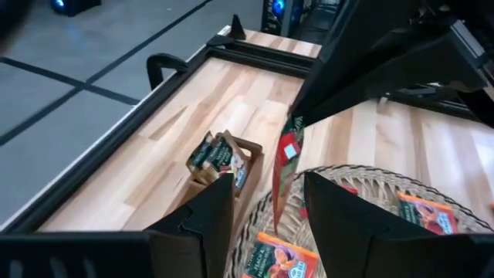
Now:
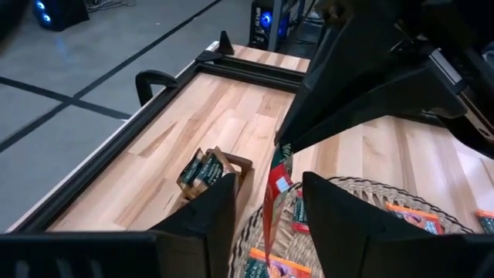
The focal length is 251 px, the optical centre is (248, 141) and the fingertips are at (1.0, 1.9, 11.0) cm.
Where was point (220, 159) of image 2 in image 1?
[229, 143]
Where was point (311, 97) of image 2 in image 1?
[325, 70]
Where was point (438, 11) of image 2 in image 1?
out of view
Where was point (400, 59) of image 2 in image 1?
[419, 30]
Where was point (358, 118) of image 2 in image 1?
[371, 92]
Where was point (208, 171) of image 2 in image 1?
[217, 154]
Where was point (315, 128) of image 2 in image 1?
[327, 102]
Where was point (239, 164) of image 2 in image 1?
[249, 149]
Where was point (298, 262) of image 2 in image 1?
[305, 247]
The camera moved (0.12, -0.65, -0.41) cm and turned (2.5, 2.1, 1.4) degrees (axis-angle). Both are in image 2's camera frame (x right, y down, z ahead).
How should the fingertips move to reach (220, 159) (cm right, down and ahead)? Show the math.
Match in image 1: (229, 143)
Lens distortion: small
With the camera's turn undone = (229, 143) rotated by (-2.5, -2.1, -1.4) degrees = (220, 155)
Disparity in y = 155 - 159 = -4 px, too small to triangulate
Depth ~ 34.2 cm
Right of the camera = (x - centre x) * depth / focal length = (220 - 248) * 34.2 / 251 = -3.8 cm
Down from the camera = (y - centre y) * depth / focal length = (159 - 141) * 34.2 / 251 = 2.5 cm
From the fingertips = (right, down, depth) - fingertips = (-3.8, 2.5, 34.2) - (1.0, 1.9, 11.0) = (-4.8, 0.6, 23.2) cm
Would the fingertips close on that exact spot? no
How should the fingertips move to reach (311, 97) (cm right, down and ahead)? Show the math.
Match in image 1: (325, 70)
Lens distortion: small
With the camera's turn undone = (325, 70) rotated by (-2.5, -2.1, -1.4) degrees = (313, 81)
Disparity in y = 81 - 97 = -16 px
Pixels from centre = 81 - 141 = -60 px
Depth = (focal length * move down - pixels from centre * move ahead) / disparity = (251 * (-0.65) - (-60) * (-0.41)) / (-16) = (-163.15 - 24.6) / (-16) = -187.75 / (-16) = 11.7 cm
Right of the camera = (x - centre x) * depth / focal length = (311 - 248) * 11.7 / 251 = 2.9 cm
Down from the camera = (y - centre y) * depth / focal length = (97 - 141) * 11.7 / 251 = -2.1 cm
From the fingertips = (right, down, depth) - fingertips = (2.9, -2.1, 11.7) - (1.0, 1.9, 11.0) = (1.9, -4.0, 0.7) cm
Would the fingertips close on that exact spot? no
